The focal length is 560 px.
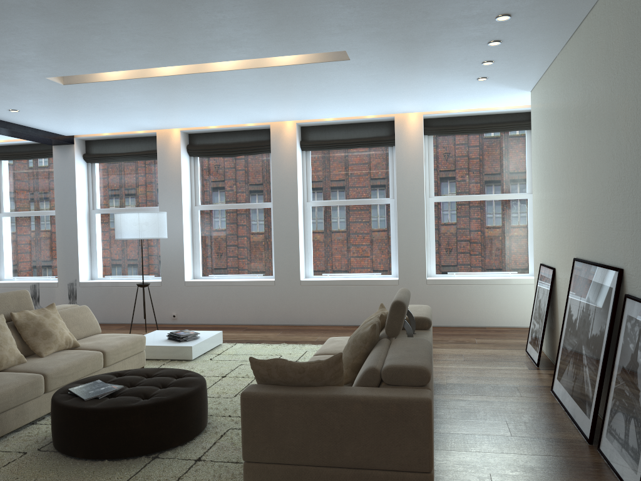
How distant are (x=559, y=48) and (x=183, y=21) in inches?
129

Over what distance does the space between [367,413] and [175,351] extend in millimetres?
3816

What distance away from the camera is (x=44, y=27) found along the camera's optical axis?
4139 millimetres

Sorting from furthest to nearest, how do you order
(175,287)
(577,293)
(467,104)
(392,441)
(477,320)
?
(175,287), (477,320), (467,104), (577,293), (392,441)

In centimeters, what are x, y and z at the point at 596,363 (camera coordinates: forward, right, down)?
(369, 184, 82)

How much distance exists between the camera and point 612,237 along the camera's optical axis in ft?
12.2

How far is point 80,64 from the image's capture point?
508 cm

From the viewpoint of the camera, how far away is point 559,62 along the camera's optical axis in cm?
511

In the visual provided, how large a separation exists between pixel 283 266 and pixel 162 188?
2288 millimetres

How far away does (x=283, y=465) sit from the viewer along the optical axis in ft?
9.55

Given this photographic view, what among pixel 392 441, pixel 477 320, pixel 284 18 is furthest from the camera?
pixel 477 320

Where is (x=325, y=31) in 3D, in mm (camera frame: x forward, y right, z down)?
(4379, 37, -1652)

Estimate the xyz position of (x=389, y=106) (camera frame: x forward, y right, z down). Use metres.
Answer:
(7.19, 0.90, -1.74)

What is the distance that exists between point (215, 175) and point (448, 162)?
363 centimetres

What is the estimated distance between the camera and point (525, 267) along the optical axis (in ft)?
26.0

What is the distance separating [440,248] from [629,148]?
4.84 meters

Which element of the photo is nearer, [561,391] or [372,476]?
[372,476]

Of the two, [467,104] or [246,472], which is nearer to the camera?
[246,472]

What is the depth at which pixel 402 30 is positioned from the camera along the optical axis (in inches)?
174

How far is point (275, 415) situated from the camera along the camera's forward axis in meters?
2.90

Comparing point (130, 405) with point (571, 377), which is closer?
point (130, 405)

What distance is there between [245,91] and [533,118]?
3.34 metres

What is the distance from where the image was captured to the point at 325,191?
27.9 feet
